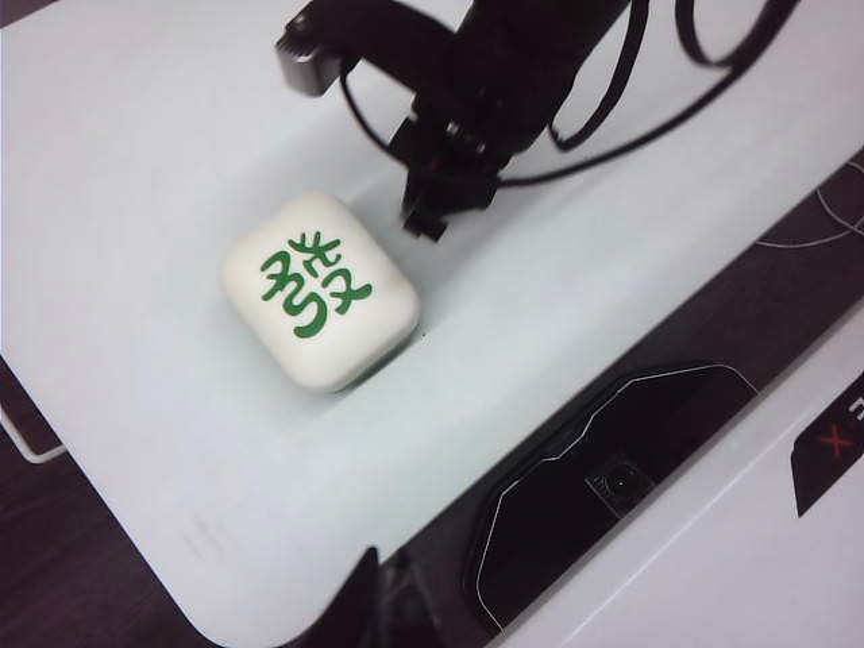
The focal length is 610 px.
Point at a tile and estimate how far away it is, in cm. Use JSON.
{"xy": [320, 289], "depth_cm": 35.3}
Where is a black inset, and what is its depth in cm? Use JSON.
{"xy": [608, 501], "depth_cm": 91.0}
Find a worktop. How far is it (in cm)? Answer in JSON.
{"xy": [164, 135], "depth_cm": 43.7}
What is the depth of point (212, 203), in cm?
42.5
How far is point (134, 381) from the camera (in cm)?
39.8
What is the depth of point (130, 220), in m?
0.423
